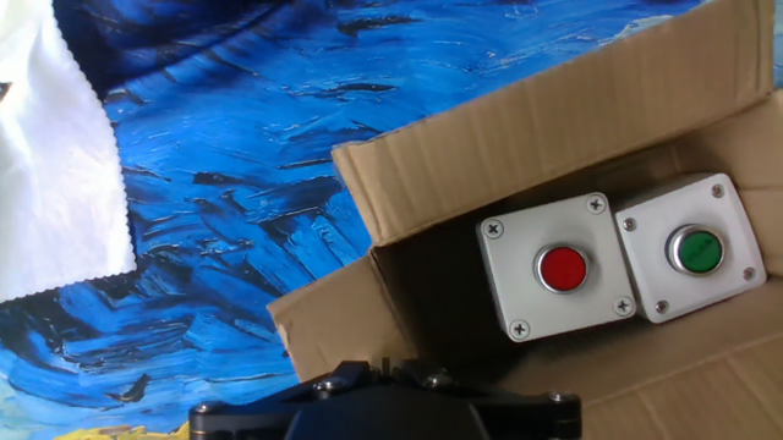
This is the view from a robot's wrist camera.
Q1. gripper aperture needed for the red button @ [564, 264]? Tell me briefly.
A1. The width of the red button @ [564, 264] is 1.0 inches.

Q2. Edge to edge, how wide is the green button @ [700, 252]? Tell me briefly.
A2. The width across the green button @ [700, 252] works out to 0.9 inches.

Q3. distance from camera to the green button @ [700, 252]? Tell me briefly.
A3. The green button @ [700, 252] lies at roughly 12.3 inches from the camera.

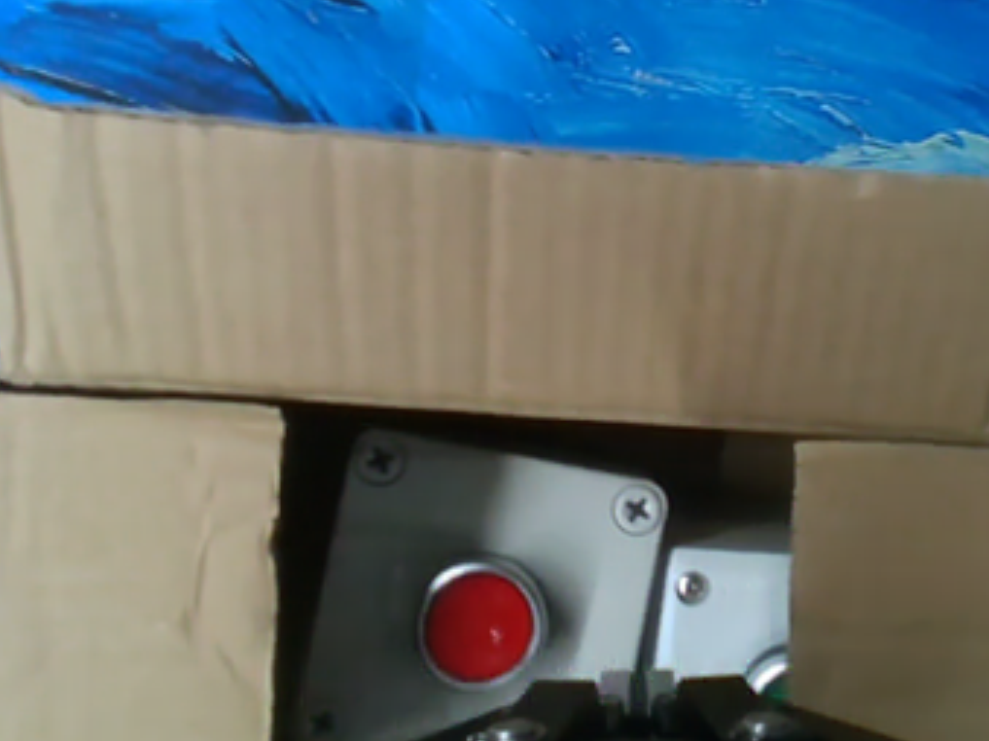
Q4. distance from camera to the box? Tell me briefly.
A4. The box lies at roughly 9.0 inches from the camera.

